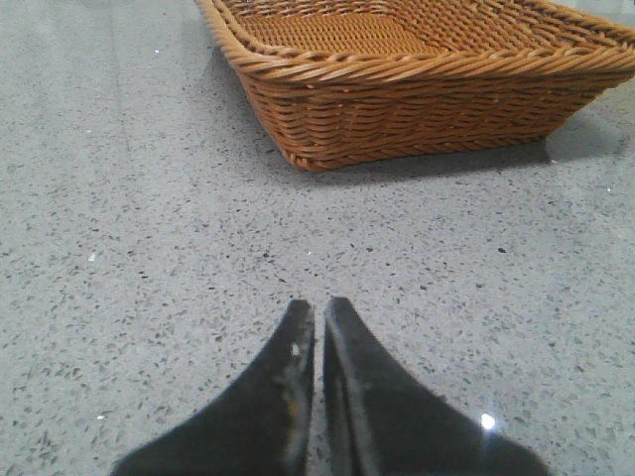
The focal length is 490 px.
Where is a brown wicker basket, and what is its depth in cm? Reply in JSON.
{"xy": [351, 81], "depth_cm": 20.4}
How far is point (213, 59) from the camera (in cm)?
40.1
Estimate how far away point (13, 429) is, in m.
0.138
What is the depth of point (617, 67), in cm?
24.3
